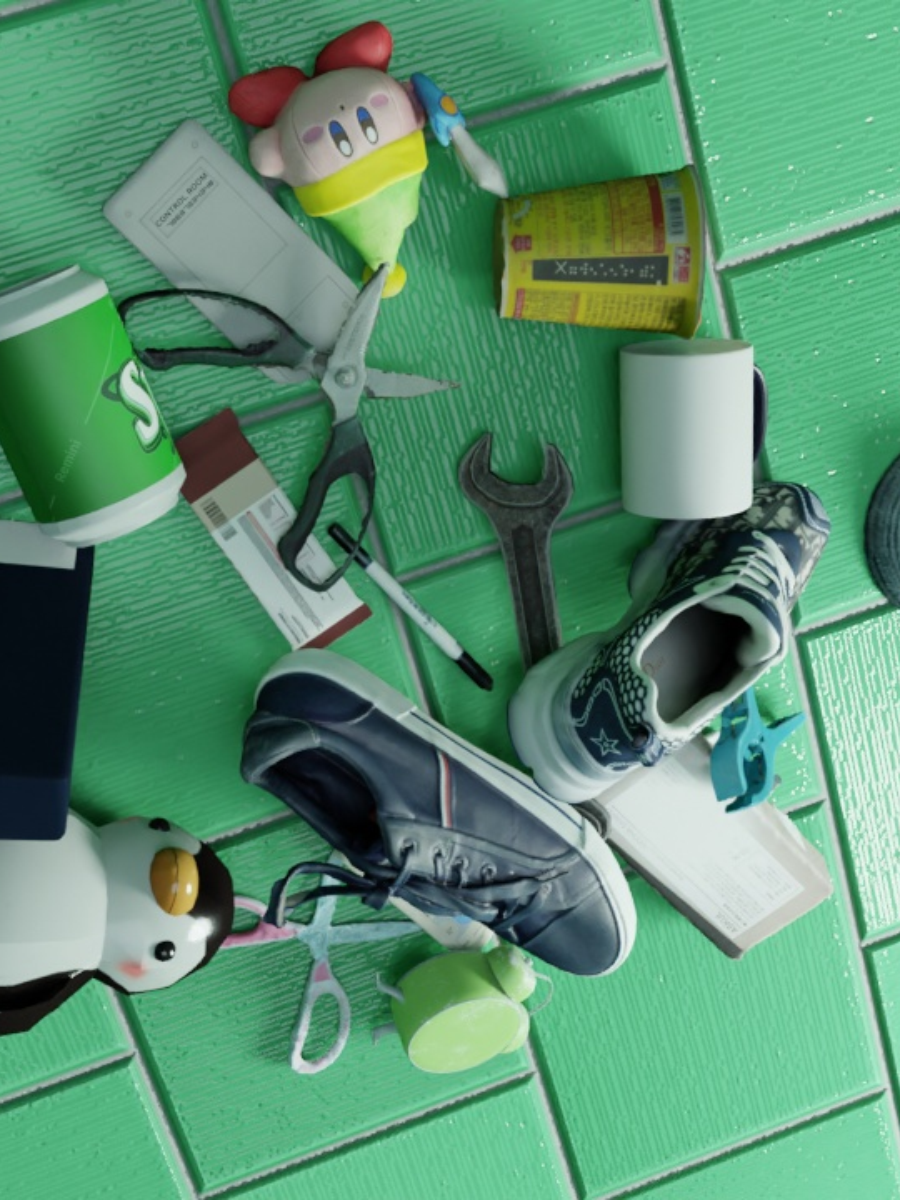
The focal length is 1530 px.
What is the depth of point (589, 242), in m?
0.834
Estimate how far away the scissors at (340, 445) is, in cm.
88.4
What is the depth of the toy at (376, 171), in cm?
85.5
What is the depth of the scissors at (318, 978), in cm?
100.7
